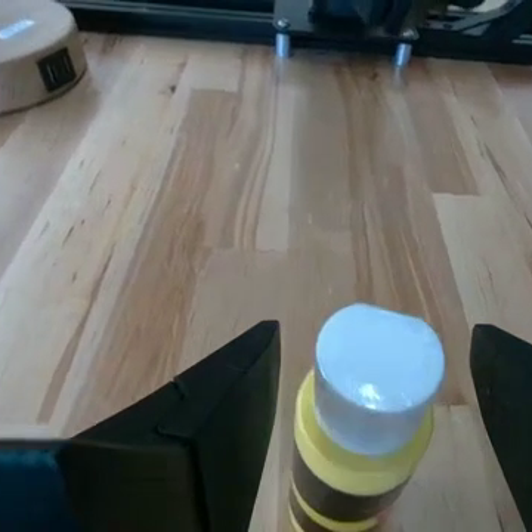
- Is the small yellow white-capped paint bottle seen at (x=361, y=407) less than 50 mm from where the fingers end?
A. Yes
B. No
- A
